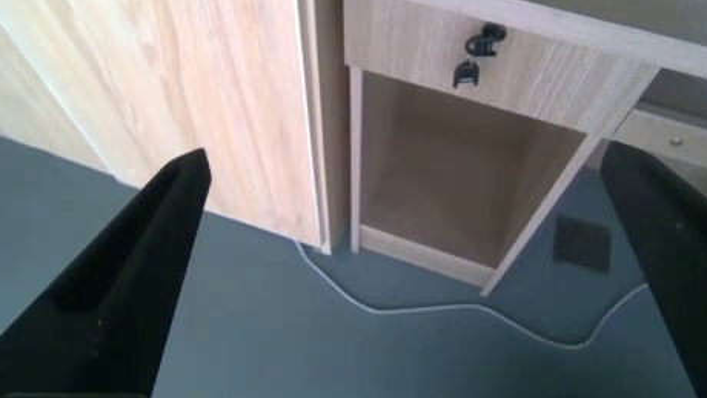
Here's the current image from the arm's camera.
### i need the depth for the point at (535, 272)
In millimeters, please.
Around 1066mm.

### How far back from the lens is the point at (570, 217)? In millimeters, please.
Around 1129mm.

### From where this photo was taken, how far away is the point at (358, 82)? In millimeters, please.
Around 587mm.

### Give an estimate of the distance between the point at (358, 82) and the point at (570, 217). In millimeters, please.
Around 752mm.

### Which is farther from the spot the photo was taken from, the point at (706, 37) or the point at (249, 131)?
The point at (249, 131).

